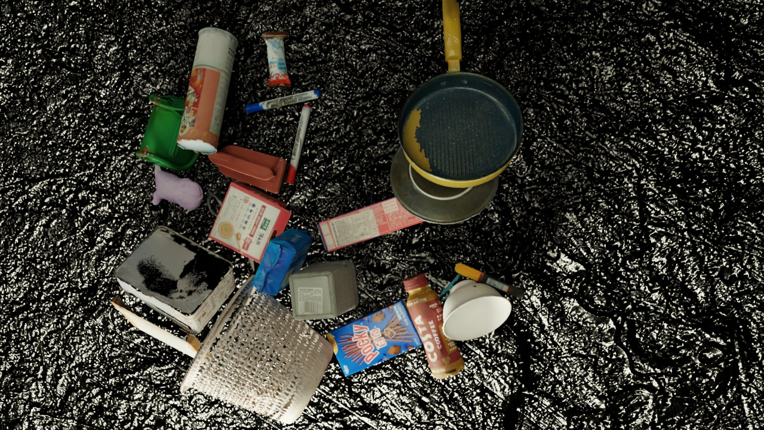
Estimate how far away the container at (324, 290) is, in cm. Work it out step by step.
Opposite edges: (290, 290), (357, 290)
Physical span across the view: about 11.7 cm
Span in pixels = 357 - 290 = 67 px
Focal length: about 550 px
Distance = focal length * physical span / span in pixels = 550 * 11.7 / 67 = 96.0 cm
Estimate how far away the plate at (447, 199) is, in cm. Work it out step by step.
Opposite edges: (390, 168), (492, 198)
Physical span across the view: about 17.5 cm
Span in pixels = sqrt((492 - 390)^2 + (198 - 168)^2) = 106 px
Distance = focal length * physical span / span in pixels = 550 * 17.5 / 106 = 90.8 cm
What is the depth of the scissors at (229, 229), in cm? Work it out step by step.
Opposite edges: (211, 194), (251, 271)
Physical span across the view: about 16.4 cm
Span in pixels = sqrt((251 - 211)^2 + (271 - 194)^2) = 87 px
Distance = focal length * physical span / span in pixels = 550 * 16.4 / 87 = 103.7 cm
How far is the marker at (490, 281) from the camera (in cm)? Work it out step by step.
Opposite edges: (455, 266), (524, 295)
Physical span across the view: about 12.7 cm
Span in pixels = sqrt((524 - 455)^2 + (295 - 266)^2) = 75 px
Distance = focal length * physical span / span in pixels = 550 * 12.7 / 75 = 93.1 cm
